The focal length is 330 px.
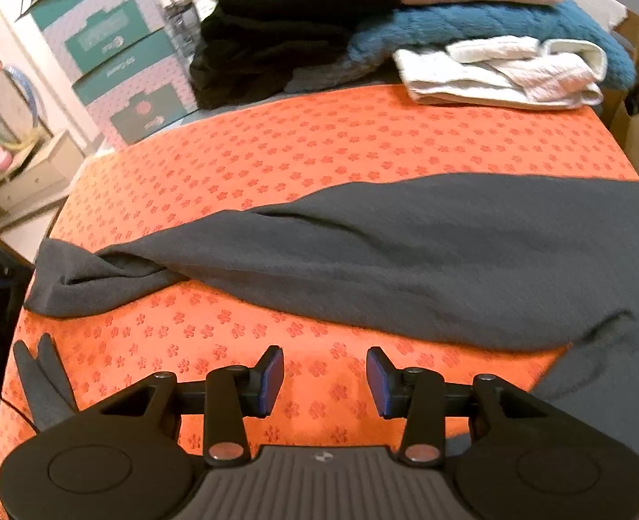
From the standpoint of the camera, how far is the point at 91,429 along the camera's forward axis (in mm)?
52

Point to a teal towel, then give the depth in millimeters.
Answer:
(490, 19), 271 millimeters

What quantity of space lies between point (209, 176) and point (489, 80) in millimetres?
346

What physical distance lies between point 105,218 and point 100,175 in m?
0.12

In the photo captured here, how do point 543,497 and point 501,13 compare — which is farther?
point 501,13

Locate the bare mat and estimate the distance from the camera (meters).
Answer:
(289, 158), 0.344 meters

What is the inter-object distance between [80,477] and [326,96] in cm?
44.3

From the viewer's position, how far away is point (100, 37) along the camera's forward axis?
30.4 cm

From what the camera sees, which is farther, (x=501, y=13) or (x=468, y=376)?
(x=501, y=13)

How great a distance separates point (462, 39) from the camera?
309 millimetres

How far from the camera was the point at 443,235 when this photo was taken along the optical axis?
23.7 centimetres

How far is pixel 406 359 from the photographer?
8.28 inches

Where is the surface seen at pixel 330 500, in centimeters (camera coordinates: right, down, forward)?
(0.2, 3.8, 4.3)

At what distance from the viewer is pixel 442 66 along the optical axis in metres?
0.32

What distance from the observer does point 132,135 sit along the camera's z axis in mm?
447

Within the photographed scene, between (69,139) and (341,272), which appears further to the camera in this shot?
(69,139)

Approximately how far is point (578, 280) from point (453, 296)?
0.340 ft

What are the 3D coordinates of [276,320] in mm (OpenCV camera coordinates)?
(-33, 46, 248)

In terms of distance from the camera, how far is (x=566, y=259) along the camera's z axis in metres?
0.20
